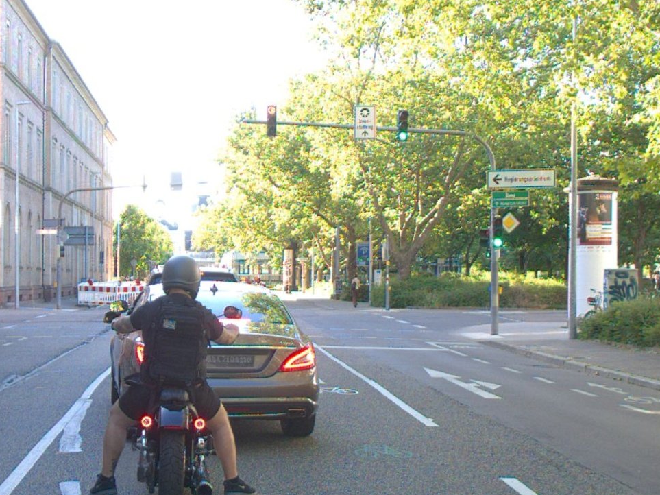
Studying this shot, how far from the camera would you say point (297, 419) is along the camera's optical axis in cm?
1045

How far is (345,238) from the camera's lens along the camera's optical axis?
262 ft

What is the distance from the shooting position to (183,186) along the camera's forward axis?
169 feet

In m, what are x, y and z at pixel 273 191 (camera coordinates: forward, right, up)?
(76.69, -3.91, 3.70)

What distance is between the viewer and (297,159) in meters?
69.9

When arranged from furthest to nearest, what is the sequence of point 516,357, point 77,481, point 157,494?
point 516,357
point 77,481
point 157,494

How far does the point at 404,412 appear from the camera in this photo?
1265 cm

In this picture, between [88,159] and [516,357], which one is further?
[88,159]

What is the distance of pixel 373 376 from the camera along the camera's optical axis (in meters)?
17.3

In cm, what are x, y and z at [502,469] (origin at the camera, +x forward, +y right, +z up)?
(906, 139, -171)

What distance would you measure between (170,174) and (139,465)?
45513 millimetres

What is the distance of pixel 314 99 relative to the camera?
2079 inches

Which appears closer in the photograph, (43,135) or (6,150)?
(6,150)

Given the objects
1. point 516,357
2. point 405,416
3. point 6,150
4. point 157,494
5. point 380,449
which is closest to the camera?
point 157,494

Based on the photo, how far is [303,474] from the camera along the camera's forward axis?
8622 millimetres

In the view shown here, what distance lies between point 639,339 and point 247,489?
1755 centimetres

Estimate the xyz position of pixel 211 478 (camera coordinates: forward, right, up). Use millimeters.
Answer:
(7293, -790, -1462)

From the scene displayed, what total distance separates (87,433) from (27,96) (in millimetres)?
45817

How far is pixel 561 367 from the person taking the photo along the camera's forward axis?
20793mm

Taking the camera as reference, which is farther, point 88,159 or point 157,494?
point 88,159

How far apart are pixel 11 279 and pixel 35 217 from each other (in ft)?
22.8

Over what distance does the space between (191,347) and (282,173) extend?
70.8 m

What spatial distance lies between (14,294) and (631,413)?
40525mm
